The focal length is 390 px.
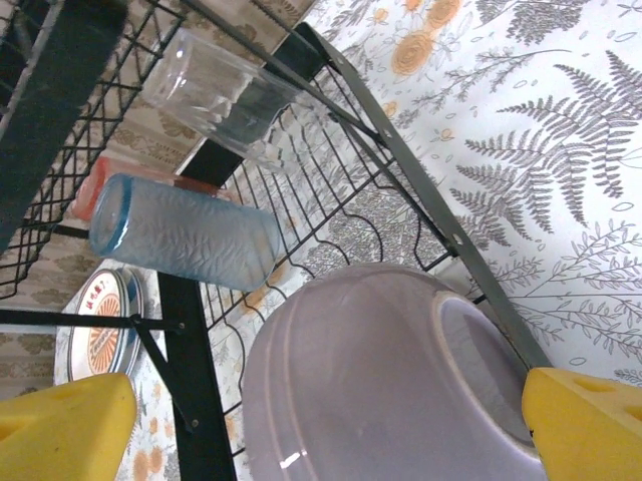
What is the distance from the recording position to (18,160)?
0.137 meters

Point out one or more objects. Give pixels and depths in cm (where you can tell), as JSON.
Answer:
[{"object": "clear tumbler", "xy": [216, 95]}, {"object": "lilac bowl", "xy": [381, 381], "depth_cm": 13.2}]

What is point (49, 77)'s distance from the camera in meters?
0.124

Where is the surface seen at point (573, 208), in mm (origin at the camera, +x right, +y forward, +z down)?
(150, 234, -19)

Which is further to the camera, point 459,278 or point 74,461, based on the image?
point 459,278

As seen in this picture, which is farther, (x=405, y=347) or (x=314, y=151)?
(x=314, y=151)

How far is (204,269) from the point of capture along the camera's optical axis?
336 millimetres

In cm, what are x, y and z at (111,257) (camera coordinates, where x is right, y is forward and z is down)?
(-15.6, 28.7, 1.2)

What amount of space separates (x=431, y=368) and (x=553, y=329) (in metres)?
0.135

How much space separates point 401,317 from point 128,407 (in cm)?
9.6

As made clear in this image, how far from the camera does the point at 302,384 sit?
137mm

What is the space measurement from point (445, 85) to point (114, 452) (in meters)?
0.319

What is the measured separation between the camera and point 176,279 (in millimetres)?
436

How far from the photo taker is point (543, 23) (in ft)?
0.886

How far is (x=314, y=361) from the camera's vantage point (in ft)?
0.463

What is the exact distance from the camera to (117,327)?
34.7 centimetres

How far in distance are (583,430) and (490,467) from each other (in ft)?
0.197

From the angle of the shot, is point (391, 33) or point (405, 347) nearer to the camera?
point (405, 347)
